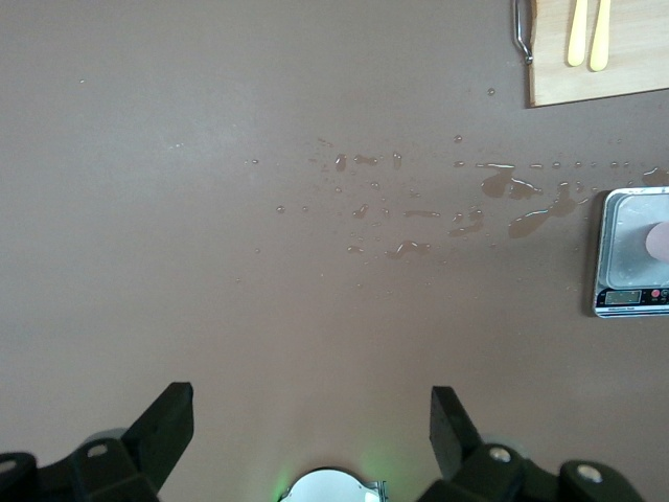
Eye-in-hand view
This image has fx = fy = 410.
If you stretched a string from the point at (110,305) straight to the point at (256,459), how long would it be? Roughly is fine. Around 369 millimeters.
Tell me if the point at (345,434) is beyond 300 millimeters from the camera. Yes.
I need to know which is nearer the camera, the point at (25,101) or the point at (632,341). The point at (25,101).
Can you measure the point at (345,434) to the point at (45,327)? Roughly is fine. Around 535 millimeters.
